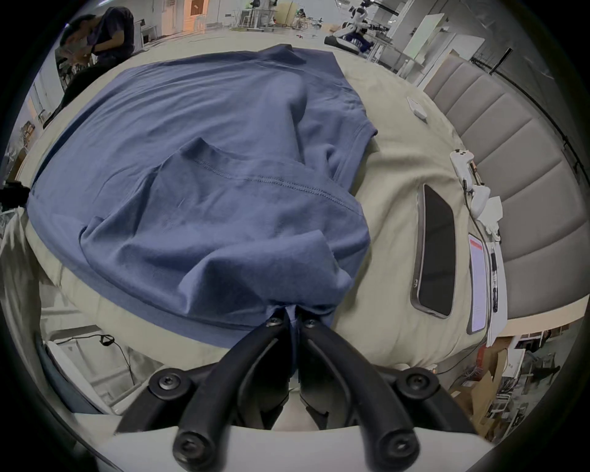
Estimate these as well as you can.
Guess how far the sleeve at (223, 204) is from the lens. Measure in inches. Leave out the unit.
4.5

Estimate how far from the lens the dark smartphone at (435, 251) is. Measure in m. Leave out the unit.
0.154

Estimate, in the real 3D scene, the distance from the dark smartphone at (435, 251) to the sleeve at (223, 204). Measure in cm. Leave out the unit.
21.4

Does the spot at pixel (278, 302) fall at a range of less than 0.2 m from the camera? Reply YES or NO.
YES

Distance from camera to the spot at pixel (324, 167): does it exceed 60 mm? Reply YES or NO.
YES

